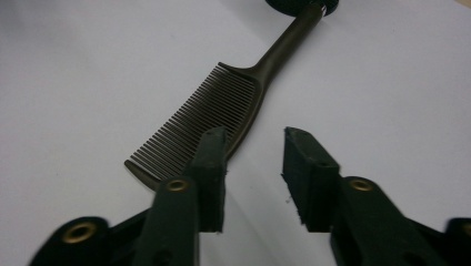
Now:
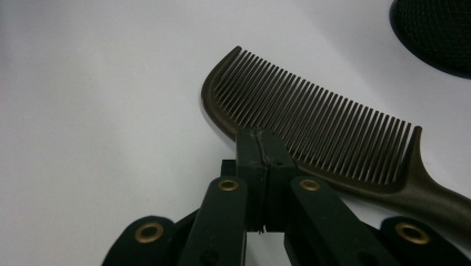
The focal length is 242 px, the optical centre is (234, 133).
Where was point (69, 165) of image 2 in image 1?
[65, 67]
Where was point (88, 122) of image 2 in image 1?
[75, 48]
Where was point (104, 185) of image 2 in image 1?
[86, 74]
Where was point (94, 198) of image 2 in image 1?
[80, 80]
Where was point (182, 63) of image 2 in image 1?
[132, 19]
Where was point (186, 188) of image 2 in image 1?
[132, 73]
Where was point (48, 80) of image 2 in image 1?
[49, 31]
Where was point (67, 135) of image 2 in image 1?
[63, 55]
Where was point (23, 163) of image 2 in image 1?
[38, 68]
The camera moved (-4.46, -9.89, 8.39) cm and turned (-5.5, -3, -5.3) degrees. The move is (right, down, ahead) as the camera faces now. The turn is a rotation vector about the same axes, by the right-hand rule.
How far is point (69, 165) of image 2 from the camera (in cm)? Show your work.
Same point in image 1: (65, 67)
Lens distortion: small
Without the rotation = (65, 67) rotated by (5.5, 3, 5.3) degrees = (86, 29)
Disparity in y = 29 - 165 = -136 px
Pixels from centre = 29 - 133 = -104 px
Depth = (focal length * move down - pixels from centre * move ahead) / disparity = (242 * (-9.89) - (-104) * 8.39) / (-136) = (-2393.38 - (-872.56)) / (-136) = -1520.82 / (-136) = 11.2 cm
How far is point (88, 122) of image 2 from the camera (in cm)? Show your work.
Same point in image 1: (75, 48)
Lens distortion: small
Without the rotation = (75, 48) rotated by (5.5, 3, 5.3) degrees = (96, 10)
Disparity in y = 10 - 122 = -112 px
Pixels from centre = 10 - 133 = -123 px
Depth = (focal length * move down - pixels from centre * move ahead) / disparity = (242 * (-9.89) - (-123) * 8.39) / (-112) = (-2393.38 - (-1031.97)) / (-112) = -1361.41 / (-112) = 12.2 cm
